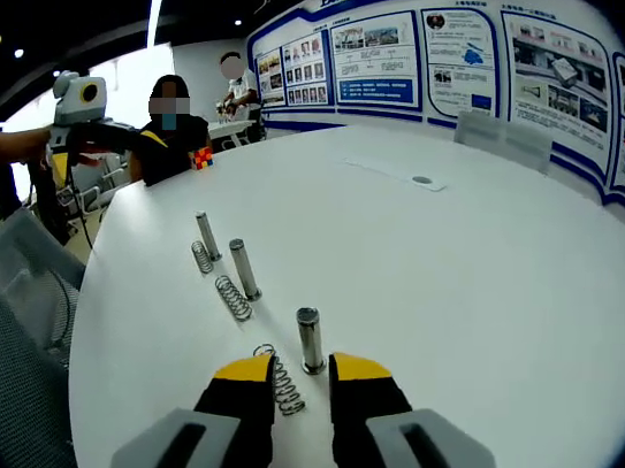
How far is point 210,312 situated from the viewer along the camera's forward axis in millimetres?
192

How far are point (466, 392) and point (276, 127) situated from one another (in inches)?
175.26

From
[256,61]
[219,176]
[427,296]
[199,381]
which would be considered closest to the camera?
[199,381]

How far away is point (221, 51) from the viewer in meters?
3.496

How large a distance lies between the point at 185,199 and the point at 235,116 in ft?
7.969

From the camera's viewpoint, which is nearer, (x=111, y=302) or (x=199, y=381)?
(x=199, y=381)

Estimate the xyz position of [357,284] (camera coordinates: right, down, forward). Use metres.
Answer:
(0.040, 0.045, 0.212)

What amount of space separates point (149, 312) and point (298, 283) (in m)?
0.152

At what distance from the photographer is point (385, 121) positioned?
7.504ft

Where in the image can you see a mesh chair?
[0, 338]

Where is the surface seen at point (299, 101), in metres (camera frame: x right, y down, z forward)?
(-0.172, -1.970, 3.232)

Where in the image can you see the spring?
(279, 382)

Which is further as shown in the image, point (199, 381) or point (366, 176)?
point (366, 176)

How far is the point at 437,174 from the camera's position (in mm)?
462

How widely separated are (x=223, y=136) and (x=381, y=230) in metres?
2.130

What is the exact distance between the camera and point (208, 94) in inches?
148.63

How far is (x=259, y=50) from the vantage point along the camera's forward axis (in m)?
3.411

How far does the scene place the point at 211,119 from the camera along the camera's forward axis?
4.019m

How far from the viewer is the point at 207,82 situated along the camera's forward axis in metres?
3.652
